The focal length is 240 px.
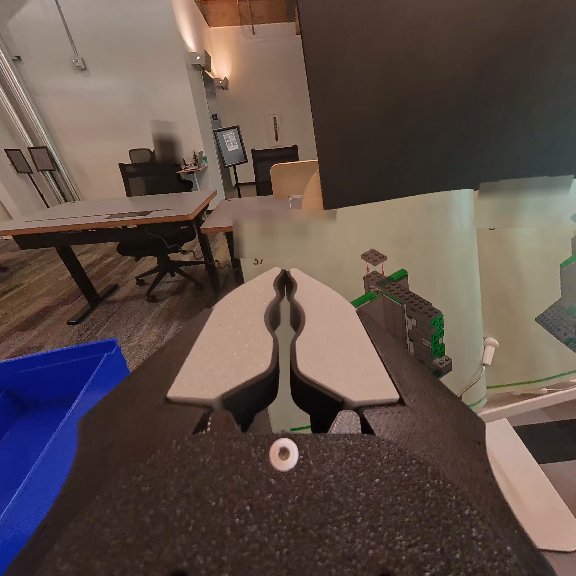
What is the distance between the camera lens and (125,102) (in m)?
3.44

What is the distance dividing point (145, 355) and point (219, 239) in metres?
2.05

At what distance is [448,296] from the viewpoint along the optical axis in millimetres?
185

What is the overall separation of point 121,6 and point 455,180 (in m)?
4.90

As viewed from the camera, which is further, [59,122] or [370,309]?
[59,122]

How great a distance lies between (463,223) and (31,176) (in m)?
5.54

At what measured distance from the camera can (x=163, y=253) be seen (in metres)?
1.94

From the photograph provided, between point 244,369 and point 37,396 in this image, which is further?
point 37,396

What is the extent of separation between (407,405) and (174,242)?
2.08m

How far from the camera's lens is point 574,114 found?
0.660ft

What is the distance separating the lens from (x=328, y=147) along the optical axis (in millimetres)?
174

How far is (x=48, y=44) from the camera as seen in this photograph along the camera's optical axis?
3.12 meters

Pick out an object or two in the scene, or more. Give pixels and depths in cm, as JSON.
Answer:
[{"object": "blue bin", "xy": [46, 421], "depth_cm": 40.6}, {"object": "open instruction booklet", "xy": [405, 280], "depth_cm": 18.1}]

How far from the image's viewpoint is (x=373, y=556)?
0.123 ft

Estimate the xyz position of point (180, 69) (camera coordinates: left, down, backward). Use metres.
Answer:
(1.466, -2.983, -3.303)

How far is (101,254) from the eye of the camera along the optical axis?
301.9 centimetres

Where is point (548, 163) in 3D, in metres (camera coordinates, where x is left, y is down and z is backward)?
(-0.216, -0.104, -0.200)

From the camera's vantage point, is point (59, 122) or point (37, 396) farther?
point (59, 122)
